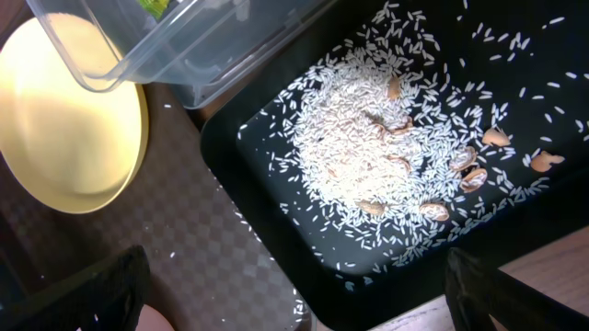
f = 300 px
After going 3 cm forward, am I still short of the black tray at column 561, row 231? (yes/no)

yes

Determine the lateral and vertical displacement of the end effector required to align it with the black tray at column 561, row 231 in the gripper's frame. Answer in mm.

Shift 151 mm right and 32 mm down.

